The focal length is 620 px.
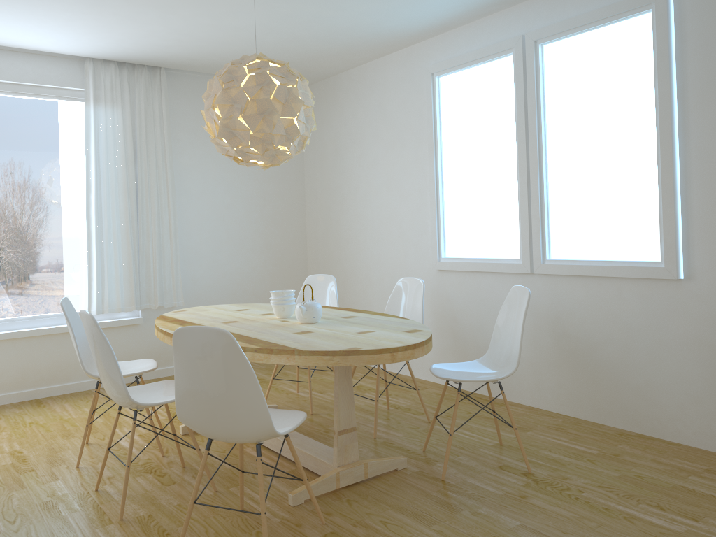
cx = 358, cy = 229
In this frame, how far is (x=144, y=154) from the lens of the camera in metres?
5.30

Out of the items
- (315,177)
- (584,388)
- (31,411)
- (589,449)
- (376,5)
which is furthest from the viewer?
(315,177)

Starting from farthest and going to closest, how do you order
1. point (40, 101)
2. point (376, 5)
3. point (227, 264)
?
1. point (227, 264)
2. point (40, 101)
3. point (376, 5)

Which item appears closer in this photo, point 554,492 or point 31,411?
point 554,492

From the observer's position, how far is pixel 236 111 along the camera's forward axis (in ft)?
10.4

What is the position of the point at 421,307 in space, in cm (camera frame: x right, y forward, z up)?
(40, 392, -49)

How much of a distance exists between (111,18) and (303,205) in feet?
8.89

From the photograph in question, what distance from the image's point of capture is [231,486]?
301 cm

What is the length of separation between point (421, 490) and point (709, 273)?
1.86 meters

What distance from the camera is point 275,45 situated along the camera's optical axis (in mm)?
4865

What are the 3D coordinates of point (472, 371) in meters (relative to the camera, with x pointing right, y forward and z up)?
(0.61, 3.30, -0.76)

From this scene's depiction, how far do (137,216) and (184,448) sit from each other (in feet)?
7.73

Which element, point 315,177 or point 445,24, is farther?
point 315,177

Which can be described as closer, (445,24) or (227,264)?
(445,24)

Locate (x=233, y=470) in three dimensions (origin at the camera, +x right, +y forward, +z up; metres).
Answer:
(-0.64, 3.20, -1.25)

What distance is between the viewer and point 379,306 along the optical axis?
17.8ft

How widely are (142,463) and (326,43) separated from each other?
10.7 feet

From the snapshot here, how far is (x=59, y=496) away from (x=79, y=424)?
1.24 metres

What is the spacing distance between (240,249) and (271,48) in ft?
6.35

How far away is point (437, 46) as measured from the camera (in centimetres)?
477

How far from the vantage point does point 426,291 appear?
16.2 feet

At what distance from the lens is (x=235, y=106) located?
10.5ft

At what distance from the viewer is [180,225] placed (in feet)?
18.2
